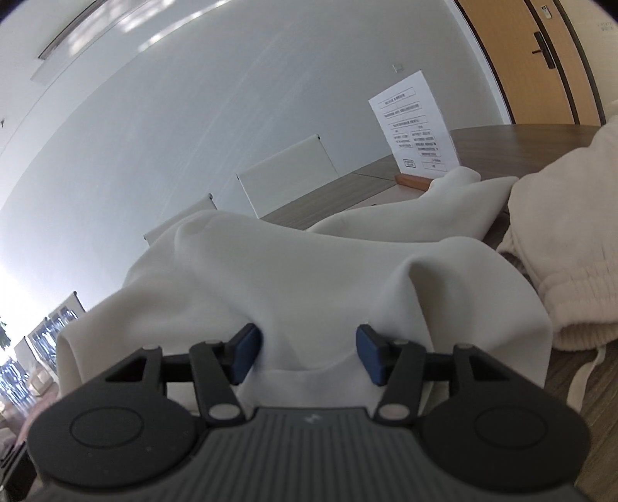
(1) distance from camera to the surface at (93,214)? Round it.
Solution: 7 ft.
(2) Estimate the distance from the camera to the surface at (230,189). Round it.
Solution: 8 ft.
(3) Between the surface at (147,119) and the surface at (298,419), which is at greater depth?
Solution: The surface at (147,119).
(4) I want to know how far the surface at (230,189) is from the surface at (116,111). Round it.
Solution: 5 ft.
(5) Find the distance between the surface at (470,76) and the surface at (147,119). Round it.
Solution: 10 ft.
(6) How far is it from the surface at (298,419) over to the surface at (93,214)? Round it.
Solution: 10 ft.
